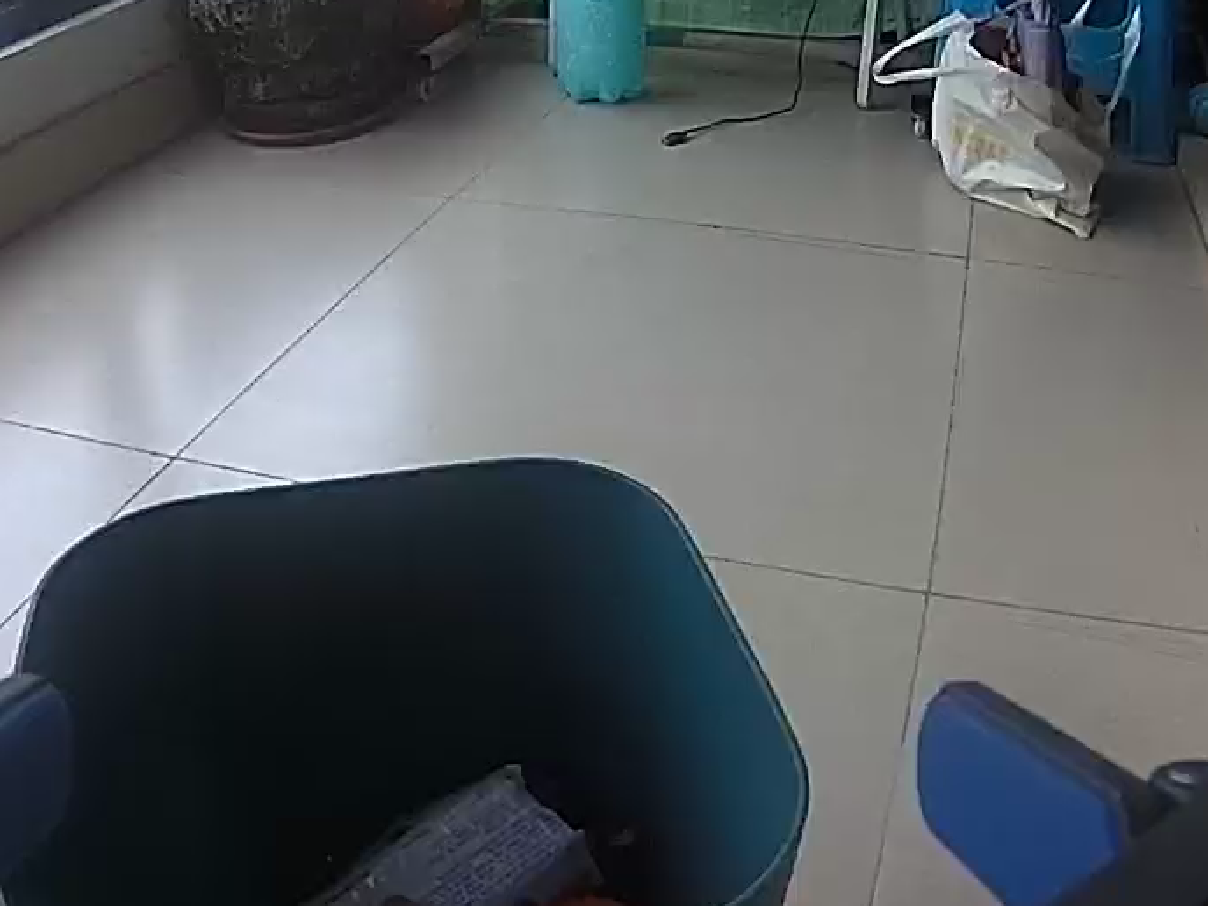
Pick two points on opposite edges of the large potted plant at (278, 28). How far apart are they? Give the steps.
Real size ~ 29.1 cm
Edge pixels: (190, 28), (401, 28)
Size in the image = 401 - 190 = 211 px
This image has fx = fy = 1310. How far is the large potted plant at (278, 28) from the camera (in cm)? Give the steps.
Depth = focal length * real size / size in the image = 1310 * 29.1 / 211 = 180.7 cm
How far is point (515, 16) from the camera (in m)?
2.017
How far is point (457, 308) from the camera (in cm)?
125.9
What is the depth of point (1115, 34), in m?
1.495
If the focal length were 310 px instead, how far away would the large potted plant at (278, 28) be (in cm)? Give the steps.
Depth = focal length * real size / size in the image = 310 * 29.1 / 211 = 42.8 cm
